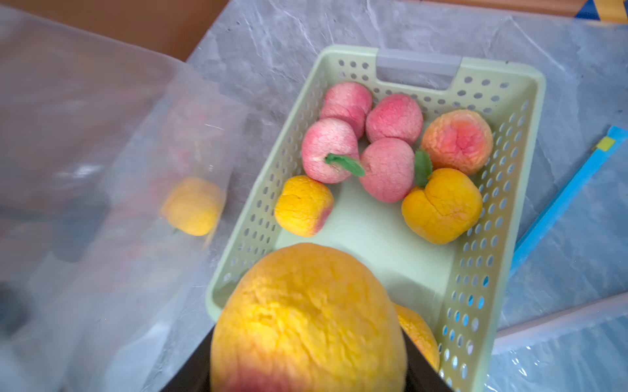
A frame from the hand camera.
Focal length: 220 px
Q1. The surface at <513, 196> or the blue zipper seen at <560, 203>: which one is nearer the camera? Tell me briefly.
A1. Looks like the surface at <513, 196>.

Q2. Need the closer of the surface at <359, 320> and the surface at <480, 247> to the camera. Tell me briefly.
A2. the surface at <359, 320>

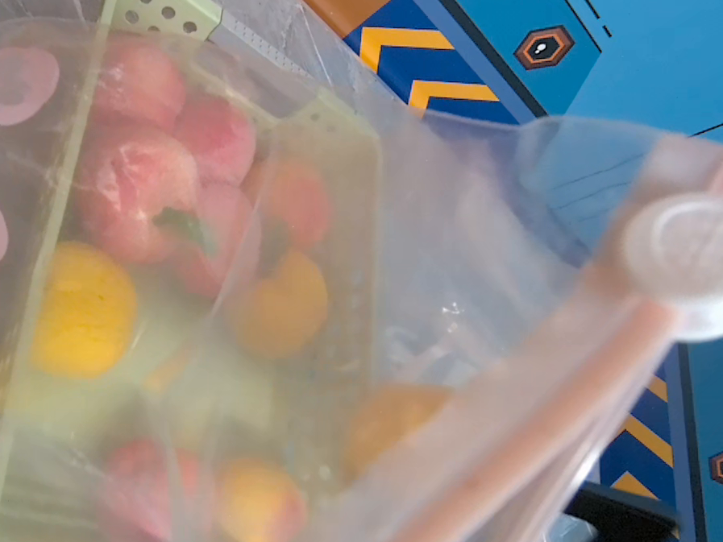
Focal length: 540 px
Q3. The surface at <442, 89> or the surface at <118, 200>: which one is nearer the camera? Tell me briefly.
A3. Looks like the surface at <118, 200>.

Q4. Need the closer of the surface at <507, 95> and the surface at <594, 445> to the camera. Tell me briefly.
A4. the surface at <594, 445>

